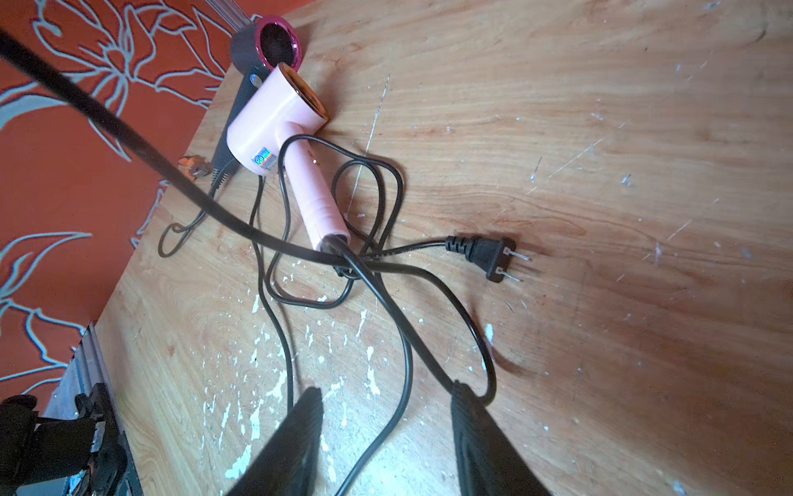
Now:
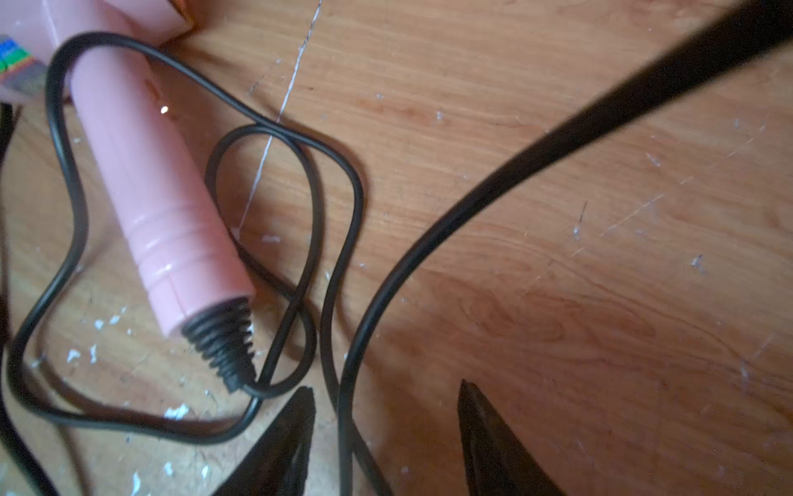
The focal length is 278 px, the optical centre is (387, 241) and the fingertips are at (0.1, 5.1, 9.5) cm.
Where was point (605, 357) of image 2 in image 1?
[546, 252]
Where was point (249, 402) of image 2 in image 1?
[347, 283]
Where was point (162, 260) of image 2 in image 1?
[313, 219]
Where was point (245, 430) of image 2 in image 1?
[347, 300]
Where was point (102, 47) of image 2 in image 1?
[293, 142]
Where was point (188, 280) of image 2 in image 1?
[321, 225]
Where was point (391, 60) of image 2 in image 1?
[423, 104]
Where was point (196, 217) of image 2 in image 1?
[326, 202]
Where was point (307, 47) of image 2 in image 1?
[380, 112]
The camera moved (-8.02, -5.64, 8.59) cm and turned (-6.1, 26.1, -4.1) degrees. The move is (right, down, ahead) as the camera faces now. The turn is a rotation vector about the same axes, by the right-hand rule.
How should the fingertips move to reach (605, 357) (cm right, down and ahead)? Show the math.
In image 1: (546, 252)
Lens distortion: small
Without the rotation = (546, 252) rotated by (6.1, -26.1, 4.1) degrees = (405, 228)
Parallax in x = 405 − 605 = -200 px
Pixels from centre = 405 − 387 = 18 px
Depth = (focal length × move right − pixels from centre × move ahead) / parallax = (278 × (-8.02) − 18 × 8.59) / (-200) = (-2229.56 − 154.62) / (-200) = -2384.18 / (-200) = 11.9 cm
Right of the camera ≈ 9.4 cm
Down from the camera ≈ 4.6 cm
From the fingertips = (right, down, depth) − fingertips = (9.4, 4.6, 11.9) − (0.1, 5.1, 9.5) = (9.3, -0.5, 2.4) cm
Would closing now pinch that exact spot? no
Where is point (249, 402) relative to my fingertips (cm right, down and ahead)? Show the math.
In image 1: (347, 283)
Lens distortion: small
Without the rotation = (347, 283) rotated by (6.1, -26.1, 4.1) degrees = (196, 249)
Parallax in y = 249 − 402 = -153 px
Pixels from centre = 249 − 241 = 8 px
Depth = (focal length × move down − pixels from centre × move ahead) / parallax = (278 × (-5.64) − 8 × 8.59) / (-153) = (-1567.92 − 68.72) / (-153) = -1636.64 / (-153) = 10.7 cm
Right of the camera ≈ -5.3 cm
Down from the camera ≈ 5.8 cm
From the fingertips = (right, down, depth) − fingertips = (-5.3, 5.8, 10.7) − (0.1, 5.1, 9.5) = (-5.4, 0.7, 1.2) cm
Would closing now pinch that exact spot? no
